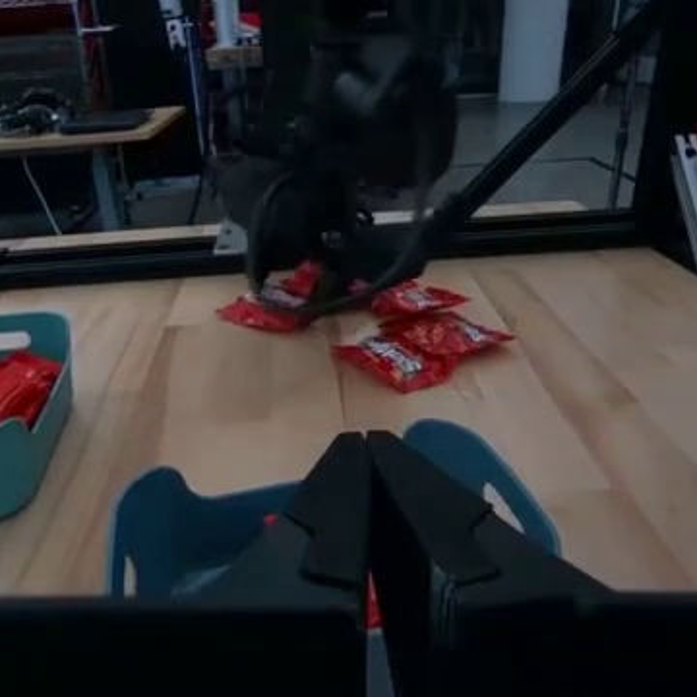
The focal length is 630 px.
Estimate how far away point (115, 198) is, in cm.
265.3
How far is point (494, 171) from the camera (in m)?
0.603
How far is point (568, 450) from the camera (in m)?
0.353
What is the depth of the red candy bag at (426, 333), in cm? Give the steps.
True size ≈ 9.1 cm
Endpoints: (384, 333), (506, 333)
Apparent size = 506 - 384 = 122 px
Distance = focal length * true size / apparent size = 630 * 9.1 / 122 = 47.0 cm
